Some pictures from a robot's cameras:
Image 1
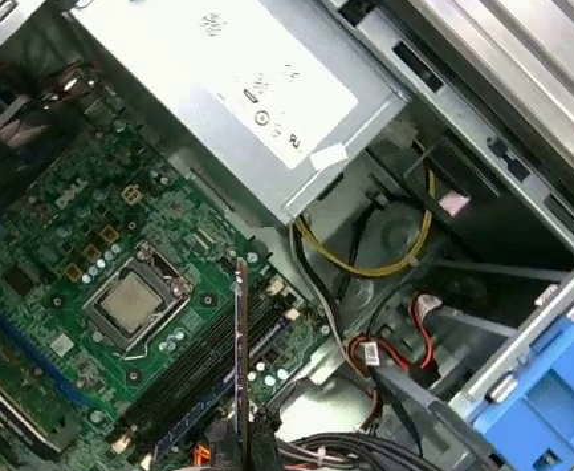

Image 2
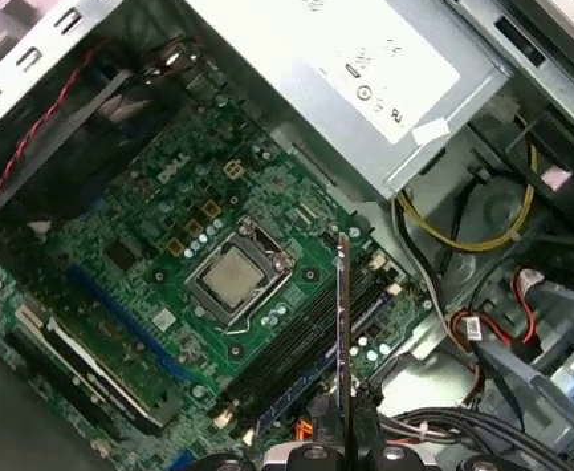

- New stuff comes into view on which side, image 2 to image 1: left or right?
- Right.
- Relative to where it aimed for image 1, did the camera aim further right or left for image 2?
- Left.
